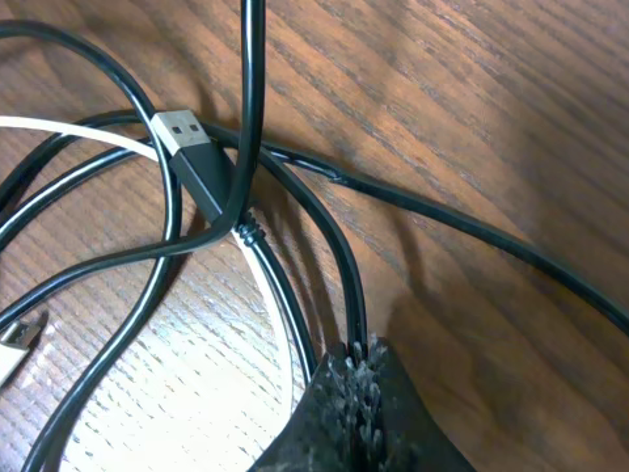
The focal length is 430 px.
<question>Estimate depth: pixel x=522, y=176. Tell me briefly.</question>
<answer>The depth of pixel x=522, y=176 is 12.6 cm.</answer>
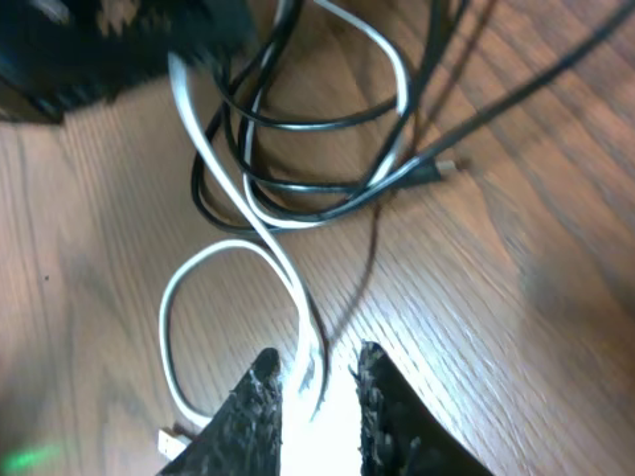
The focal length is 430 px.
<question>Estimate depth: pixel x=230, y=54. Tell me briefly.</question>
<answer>The depth of pixel x=230, y=54 is 15.9 cm.</answer>
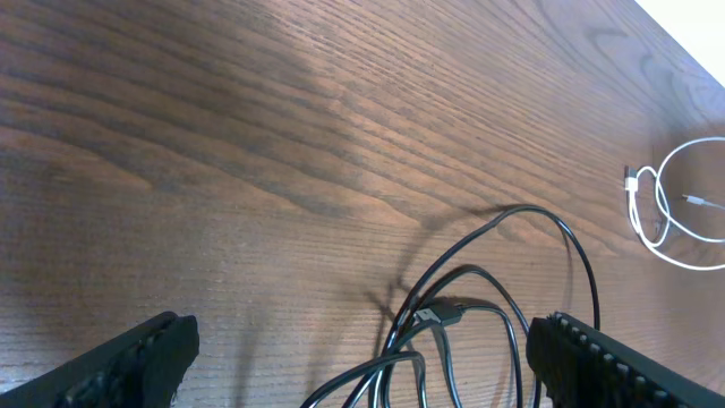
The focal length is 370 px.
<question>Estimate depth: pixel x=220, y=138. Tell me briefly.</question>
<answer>The depth of pixel x=220, y=138 is 18.5 cm.</answer>
